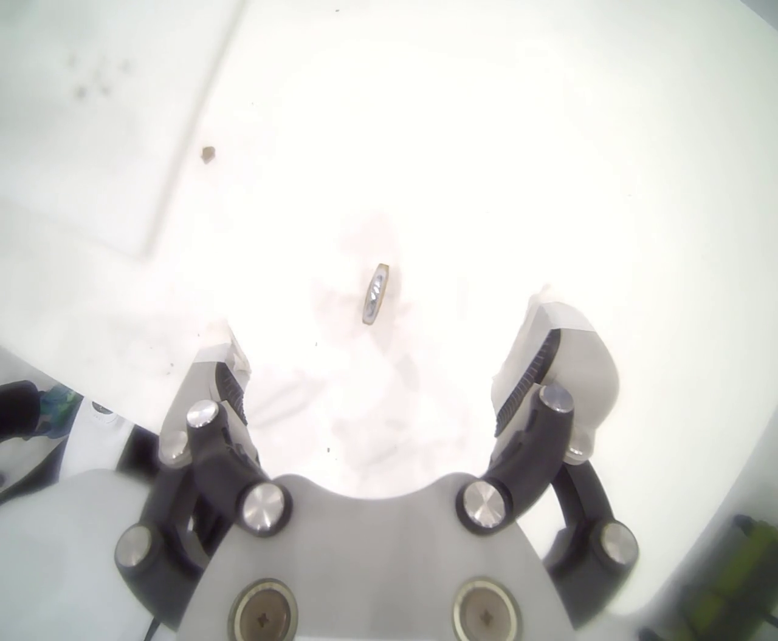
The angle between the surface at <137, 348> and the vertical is 90°.
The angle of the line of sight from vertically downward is 8°.
